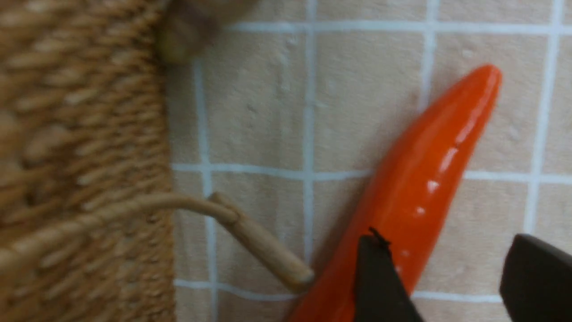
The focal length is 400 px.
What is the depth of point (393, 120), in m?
0.14
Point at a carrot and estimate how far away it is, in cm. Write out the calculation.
Location: (416, 178)
Opposite edges: (370, 181), (443, 224)
Size in the image = sqrt((443 - 370)**2 + (224 - 181)**2) = 85 px
Real size ~ 2.5 cm
Depth = focal length * real size / size in the image = 400 * 2.5 / 85 = 11.8 cm
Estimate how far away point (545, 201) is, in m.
0.14
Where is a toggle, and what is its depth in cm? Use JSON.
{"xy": [263, 250], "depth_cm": 10.4}
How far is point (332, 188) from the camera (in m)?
0.14
